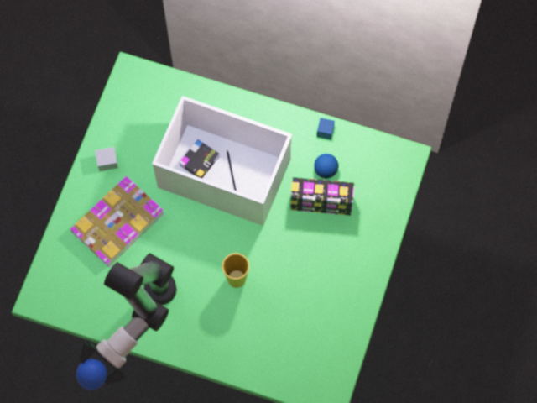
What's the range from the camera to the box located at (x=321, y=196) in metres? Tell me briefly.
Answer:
3.59 m, roughly.
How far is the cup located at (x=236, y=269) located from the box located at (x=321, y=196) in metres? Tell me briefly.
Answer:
Around 0.29 m, point to point.
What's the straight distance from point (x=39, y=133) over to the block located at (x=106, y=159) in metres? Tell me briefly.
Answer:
Roughly 0.95 m in a straight line.
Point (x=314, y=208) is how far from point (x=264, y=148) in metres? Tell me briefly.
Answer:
About 0.21 m, straight-line.
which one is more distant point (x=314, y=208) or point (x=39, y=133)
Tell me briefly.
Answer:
The more distant is point (x=39, y=133).
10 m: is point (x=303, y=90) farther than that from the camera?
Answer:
No
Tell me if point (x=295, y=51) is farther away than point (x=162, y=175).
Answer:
Yes
